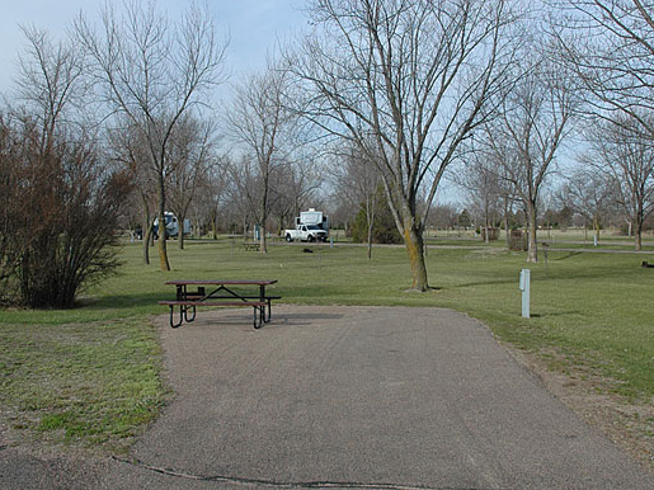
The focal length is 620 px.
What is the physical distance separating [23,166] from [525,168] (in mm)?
28243

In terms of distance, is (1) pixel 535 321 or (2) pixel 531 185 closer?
(1) pixel 535 321

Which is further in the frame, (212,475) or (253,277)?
(253,277)

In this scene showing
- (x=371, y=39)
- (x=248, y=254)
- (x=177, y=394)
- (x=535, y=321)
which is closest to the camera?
(x=177, y=394)

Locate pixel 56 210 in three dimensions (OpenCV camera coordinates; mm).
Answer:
(-5483, -701, 12549)

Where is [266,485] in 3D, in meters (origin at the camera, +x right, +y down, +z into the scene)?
(-0.38, 1.51, 3.81)

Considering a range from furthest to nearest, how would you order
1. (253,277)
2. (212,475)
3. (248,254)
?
(248,254)
(253,277)
(212,475)

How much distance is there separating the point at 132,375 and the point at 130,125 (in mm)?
25756

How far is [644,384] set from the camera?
6.66 meters

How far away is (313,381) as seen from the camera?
6595 mm

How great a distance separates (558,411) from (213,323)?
22.5 feet

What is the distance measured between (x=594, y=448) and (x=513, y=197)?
37.1m

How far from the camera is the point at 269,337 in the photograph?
9427 millimetres

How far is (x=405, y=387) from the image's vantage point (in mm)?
6358

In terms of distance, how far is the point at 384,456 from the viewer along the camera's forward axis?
14.3 ft

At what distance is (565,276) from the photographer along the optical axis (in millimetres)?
26118

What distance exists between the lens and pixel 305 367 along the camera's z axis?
287 inches

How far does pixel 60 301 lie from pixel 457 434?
1124 centimetres

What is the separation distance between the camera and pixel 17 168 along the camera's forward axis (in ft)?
40.6

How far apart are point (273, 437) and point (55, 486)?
1606 millimetres

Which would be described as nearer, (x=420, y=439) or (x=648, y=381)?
(x=420, y=439)

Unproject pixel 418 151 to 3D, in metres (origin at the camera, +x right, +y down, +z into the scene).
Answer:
(2.61, -2.65, 17.66)

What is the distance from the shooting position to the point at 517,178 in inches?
1427
